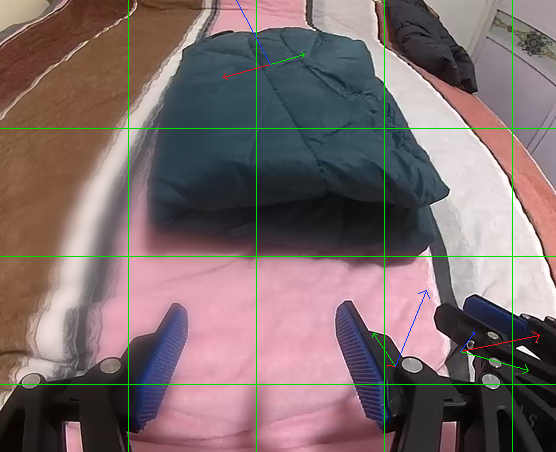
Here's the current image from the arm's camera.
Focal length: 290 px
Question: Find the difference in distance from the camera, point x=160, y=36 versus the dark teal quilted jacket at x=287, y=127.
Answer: 35.5cm behind.

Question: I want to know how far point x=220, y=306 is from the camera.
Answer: Around 22.5cm.

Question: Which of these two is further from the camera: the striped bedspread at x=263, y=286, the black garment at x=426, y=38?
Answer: The black garment, I'd say.

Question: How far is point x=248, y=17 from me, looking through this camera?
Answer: 81.8cm from the camera.

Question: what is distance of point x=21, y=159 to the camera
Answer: Approximately 26.1cm.

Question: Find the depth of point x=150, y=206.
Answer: Its depth is about 21.3cm.

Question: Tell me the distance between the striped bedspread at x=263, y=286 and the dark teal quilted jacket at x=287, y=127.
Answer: That's roughly 13.4cm.

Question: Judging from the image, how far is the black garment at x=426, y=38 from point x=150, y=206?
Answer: That's roughly 116.6cm.

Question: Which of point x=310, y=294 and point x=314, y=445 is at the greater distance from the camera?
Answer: Point x=310, y=294 is the farther one.

